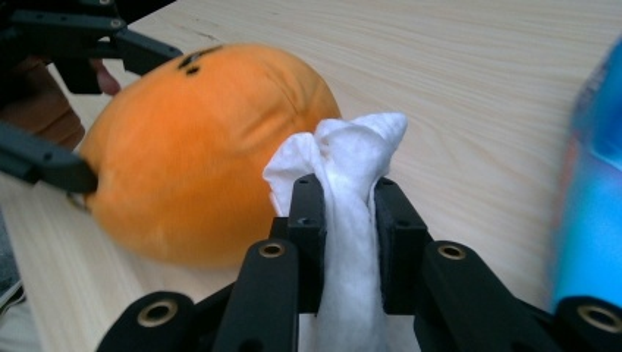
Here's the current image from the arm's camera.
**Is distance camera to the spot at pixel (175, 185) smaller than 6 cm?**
no

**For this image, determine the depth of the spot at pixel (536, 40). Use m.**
approx. 0.262 m

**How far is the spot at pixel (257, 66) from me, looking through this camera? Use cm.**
approx. 14.2 cm

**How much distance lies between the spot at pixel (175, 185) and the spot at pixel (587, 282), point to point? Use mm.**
approx. 146 mm

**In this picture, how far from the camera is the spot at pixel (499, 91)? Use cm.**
approx. 23.0 cm

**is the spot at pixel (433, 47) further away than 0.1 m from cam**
yes

